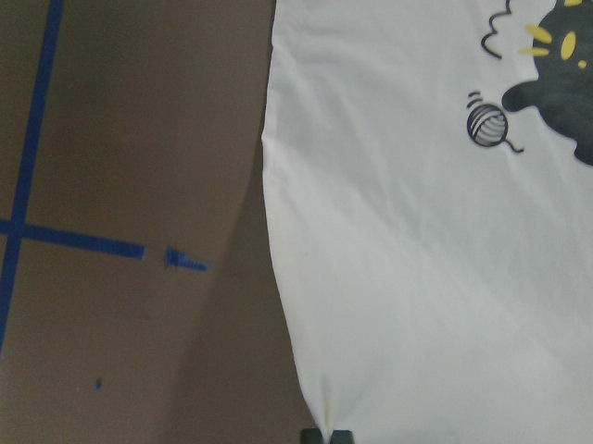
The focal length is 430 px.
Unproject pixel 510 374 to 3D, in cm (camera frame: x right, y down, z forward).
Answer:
(14.9, 10.5, 30.0)

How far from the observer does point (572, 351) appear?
30.4 centimetres

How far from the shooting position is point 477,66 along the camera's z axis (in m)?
0.308

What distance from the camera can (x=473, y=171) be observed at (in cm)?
30.8

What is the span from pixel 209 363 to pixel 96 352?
8.2 cm

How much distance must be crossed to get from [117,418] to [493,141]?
13.26 inches

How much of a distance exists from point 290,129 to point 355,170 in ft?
0.181

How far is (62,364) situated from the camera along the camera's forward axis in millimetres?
310

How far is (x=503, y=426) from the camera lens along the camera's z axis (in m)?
0.297

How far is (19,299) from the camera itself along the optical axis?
12.13 inches

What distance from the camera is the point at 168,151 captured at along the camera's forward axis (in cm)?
31.0

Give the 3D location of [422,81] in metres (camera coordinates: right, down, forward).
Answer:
(0.090, -0.102, 0.309)

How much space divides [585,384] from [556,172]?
0.151m

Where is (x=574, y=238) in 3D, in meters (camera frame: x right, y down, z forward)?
(0.199, 0.010, 0.308)

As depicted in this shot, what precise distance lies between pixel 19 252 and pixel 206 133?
158mm

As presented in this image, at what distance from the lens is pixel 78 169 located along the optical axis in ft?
1.011

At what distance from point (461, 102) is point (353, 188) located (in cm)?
9.9

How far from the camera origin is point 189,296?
0.312 m
